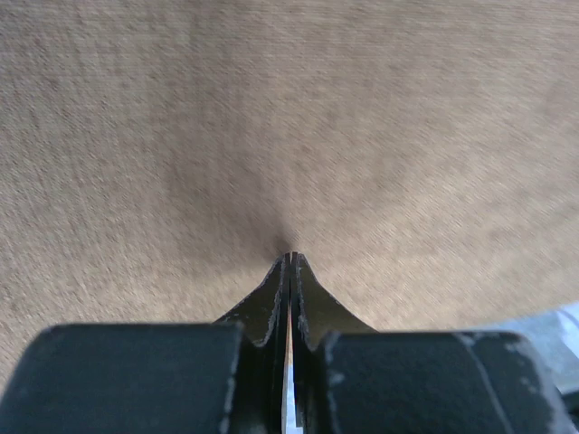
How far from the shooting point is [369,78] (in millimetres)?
111

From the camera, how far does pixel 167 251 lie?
0.131 m

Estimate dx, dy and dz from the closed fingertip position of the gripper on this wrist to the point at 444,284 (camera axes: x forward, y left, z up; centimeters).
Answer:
(4.5, -8.4, -1.8)

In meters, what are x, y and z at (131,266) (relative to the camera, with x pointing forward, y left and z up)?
(0.131, 0.061, -0.018)

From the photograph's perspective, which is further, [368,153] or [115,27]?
[368,153]

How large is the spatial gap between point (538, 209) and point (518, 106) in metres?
0.068

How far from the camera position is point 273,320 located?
0.082 m

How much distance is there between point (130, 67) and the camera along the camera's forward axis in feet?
0.300

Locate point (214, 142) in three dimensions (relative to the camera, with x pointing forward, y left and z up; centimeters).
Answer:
(11.0, 2.5, 2.4)

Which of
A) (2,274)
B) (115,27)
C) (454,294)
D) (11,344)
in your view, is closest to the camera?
(115,27)

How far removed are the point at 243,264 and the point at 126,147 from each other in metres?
0.064

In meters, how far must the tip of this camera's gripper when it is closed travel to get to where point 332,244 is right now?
0.019

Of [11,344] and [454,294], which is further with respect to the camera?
[454,294]

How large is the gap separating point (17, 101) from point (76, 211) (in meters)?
0.036

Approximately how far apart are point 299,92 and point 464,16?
0.183ft

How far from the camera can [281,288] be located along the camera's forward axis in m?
0.105

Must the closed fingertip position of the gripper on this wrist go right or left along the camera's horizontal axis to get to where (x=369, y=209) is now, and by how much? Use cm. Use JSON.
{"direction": "right", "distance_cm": 3.2}

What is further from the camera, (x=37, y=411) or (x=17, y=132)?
(x=17, y=132)

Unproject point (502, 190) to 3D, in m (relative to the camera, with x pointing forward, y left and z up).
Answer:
(0.160, -0.094, 0.013)

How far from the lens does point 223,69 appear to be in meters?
0.098

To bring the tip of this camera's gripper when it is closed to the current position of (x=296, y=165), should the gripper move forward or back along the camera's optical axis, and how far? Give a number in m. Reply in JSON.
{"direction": "back", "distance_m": 0.026}

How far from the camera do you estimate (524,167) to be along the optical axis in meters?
0.154

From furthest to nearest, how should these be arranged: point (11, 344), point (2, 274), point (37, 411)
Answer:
1. point (11, 344)
2. point (2, 274)
3. point (37, 411)

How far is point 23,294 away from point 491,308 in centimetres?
25.1

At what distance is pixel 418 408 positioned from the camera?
1.15 inches

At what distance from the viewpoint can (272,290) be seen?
10.3cm
